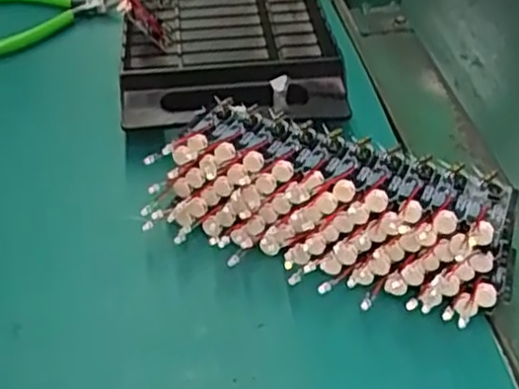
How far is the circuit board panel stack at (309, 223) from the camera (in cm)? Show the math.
Edge pixels: (144, 160), (511, 270)
Actual span ≈ 18.7 cm
Apparent span = √((511 − 144)² + (270 − 160)²) = 383 px
Focal length ≈ 710 px
Depth = focal length × actual span / apparent span = 710 × 18.7 / 383 = 34.7 cm
